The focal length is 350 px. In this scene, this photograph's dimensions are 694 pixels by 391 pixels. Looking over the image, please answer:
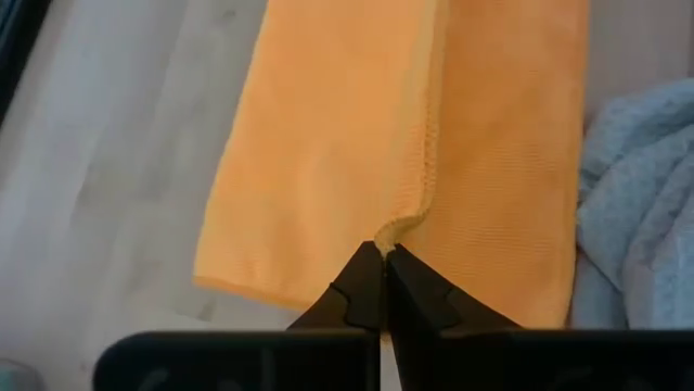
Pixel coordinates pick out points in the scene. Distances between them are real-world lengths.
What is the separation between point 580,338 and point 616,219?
151 mm

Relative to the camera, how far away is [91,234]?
25.3 cm

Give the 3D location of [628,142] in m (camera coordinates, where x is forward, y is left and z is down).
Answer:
(0.161, -0.129, -0.026)

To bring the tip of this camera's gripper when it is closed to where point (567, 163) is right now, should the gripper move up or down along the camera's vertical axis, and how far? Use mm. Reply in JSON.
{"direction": "up", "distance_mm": 36}

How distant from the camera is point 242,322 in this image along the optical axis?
0.684 ft

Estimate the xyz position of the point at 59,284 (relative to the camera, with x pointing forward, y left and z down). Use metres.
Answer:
(0.250, 0.209, 0.062)

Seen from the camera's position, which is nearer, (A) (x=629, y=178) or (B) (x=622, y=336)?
(B) (x=622, y=336)

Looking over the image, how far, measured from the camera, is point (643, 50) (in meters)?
0.185

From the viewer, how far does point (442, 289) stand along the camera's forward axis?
73 mm

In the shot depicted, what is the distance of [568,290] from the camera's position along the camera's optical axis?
0.155 meters

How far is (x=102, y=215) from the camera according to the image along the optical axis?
0.832ft

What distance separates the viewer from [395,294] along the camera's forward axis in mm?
85

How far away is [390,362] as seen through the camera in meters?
0.183

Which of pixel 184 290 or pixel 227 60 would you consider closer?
pixel 184 290

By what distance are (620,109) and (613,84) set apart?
30 mm

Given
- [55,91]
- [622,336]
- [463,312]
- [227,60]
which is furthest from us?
[55,91]

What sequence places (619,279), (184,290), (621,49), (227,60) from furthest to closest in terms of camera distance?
(227,60) > (184,290) > (621,49) > (619,279)

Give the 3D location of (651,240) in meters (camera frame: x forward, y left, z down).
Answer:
(0.141, -0.123, 0.017)

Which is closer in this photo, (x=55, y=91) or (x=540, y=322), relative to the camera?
(x=540, y=322)

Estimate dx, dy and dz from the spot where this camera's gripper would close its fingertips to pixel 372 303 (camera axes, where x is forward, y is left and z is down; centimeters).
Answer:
(-4.2, 0.6, 0.1)

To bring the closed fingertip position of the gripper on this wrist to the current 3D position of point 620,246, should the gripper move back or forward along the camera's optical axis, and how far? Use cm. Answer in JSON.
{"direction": "forward", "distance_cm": 4.1}

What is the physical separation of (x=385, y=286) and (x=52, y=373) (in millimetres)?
272

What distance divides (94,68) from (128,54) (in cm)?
3.4

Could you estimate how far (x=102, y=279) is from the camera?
24.1 centimetres

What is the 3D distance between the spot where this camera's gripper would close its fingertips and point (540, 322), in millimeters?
91

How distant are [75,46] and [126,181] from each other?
5.92 inches

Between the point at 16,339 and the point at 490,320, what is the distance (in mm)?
332
